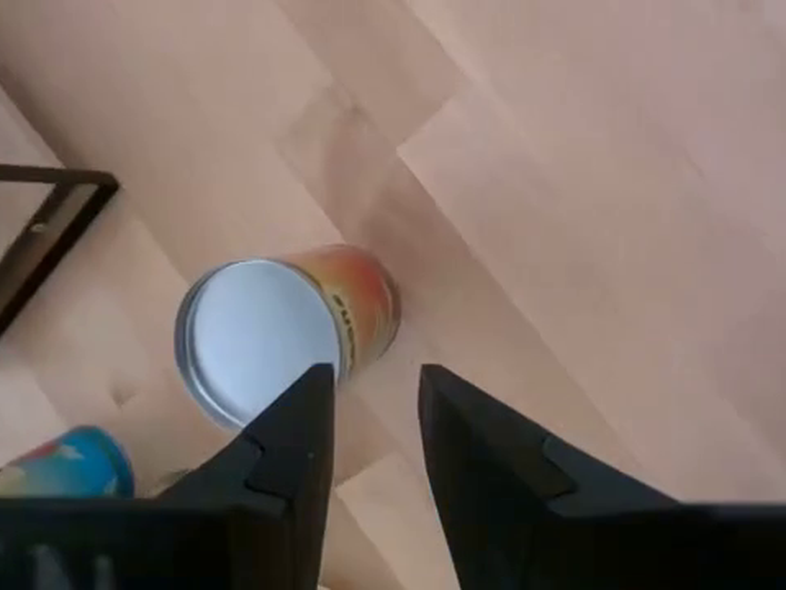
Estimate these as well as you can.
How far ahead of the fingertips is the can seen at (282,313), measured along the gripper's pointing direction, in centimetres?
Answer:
Roughly 8 cm ahead of the tips.
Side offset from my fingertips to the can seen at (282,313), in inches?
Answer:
It comes to 1 in left.
